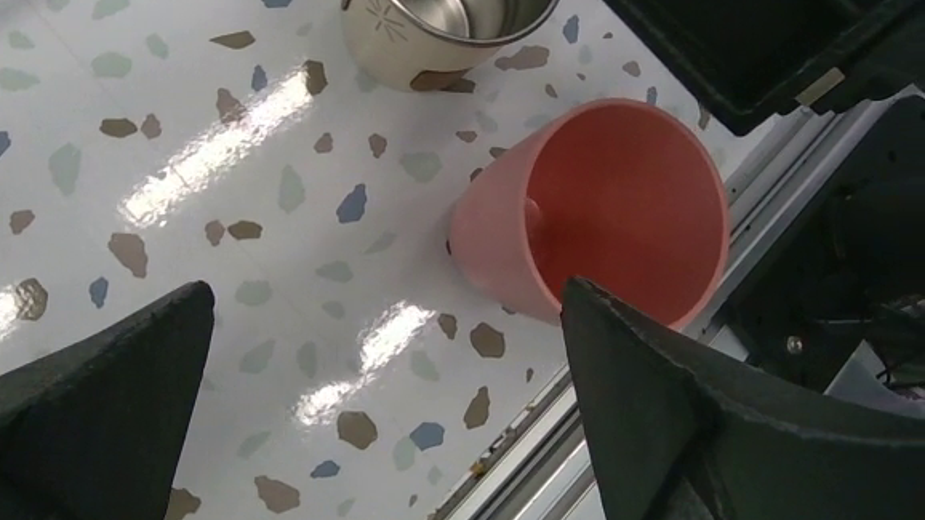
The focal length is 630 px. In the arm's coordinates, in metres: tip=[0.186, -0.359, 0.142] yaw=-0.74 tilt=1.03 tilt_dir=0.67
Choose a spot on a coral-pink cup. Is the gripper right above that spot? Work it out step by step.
Coral-pink cup: at (610, 197)
Where the gripper would land: (322, 291)
Offset right in the picture: about 0.106 m
Offset up in the picture: about 0.037 m
Picture right, in the arm's axes = (cos(yaw), sin(yaw)) = (cos(-0.74), sin(-0.74)) = (0.738, -0.674)
Picture up, in the arm's axes = (-sin(yaw), cos(yaw)) = (0.674, 0.738)
Move = offset right * picture right + offset up * picture up = 0.106 * (0.738, -0.674) + 0.037 * (0.674, 0.738) = (0.103, -0.044) m
Target = tip + move = (0.186, -0.359) + (0.103, -0.044) = (0.289, -0.403) m
Length of the move = sqrt(0.103^2 + (-0.044)^2) = 0.112 m
Lined up (within 0.02 m)? 0.112 >= 0.02, so no
